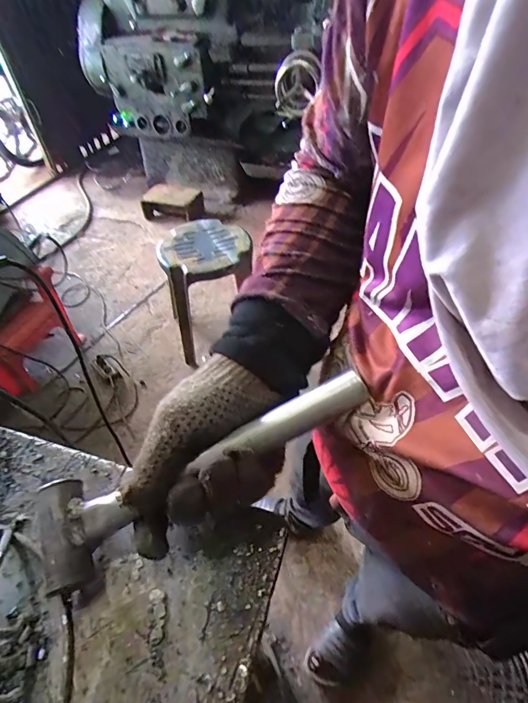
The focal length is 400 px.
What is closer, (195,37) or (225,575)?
(225,575)

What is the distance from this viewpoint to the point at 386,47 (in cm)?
20.4

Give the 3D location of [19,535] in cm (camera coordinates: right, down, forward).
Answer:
(-18.5, 14.0, 29.9)

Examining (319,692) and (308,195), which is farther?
(319,692)

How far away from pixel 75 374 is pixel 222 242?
0.80 metres

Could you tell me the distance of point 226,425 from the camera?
0.849 feet

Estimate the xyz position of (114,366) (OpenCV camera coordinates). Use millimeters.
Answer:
(-593, 58, 1562)

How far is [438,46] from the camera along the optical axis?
0.17 metres

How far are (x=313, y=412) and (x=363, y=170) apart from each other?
183 millimetres

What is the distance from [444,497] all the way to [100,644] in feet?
0.77

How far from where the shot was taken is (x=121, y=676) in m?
0.24

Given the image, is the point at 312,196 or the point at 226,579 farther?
the point at 312,196

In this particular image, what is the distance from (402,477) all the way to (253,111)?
8.190 ft

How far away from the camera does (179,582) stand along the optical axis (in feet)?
0.89

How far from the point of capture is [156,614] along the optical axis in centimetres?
26.0

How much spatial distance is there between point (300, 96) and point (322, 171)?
174.6 centimetres

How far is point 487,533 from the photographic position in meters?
0.22

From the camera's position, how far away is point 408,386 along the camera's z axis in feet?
0.77

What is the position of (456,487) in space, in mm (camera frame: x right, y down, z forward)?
(107, 76, 220)

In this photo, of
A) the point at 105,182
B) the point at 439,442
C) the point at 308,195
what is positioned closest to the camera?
the point at 439,442

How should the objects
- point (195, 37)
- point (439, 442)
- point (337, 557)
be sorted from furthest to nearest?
point (195, 37), point (337, 557), point (439, 442)

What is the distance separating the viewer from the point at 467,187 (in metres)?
0.15

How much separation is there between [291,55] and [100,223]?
1.33 meters
